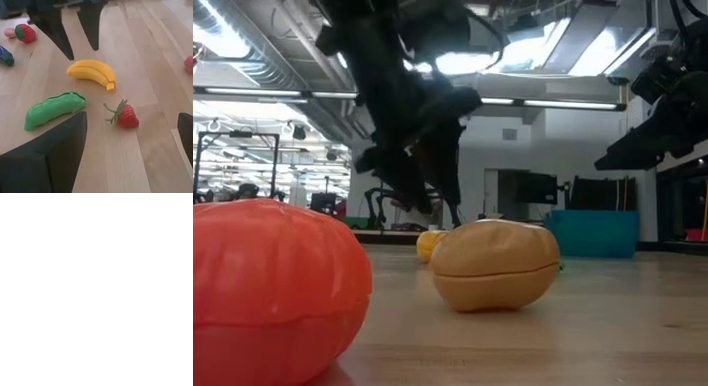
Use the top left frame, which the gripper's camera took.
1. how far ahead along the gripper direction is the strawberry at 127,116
Roughly 116 mm ahead of the tips.
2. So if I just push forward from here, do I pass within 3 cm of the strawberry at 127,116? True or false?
false
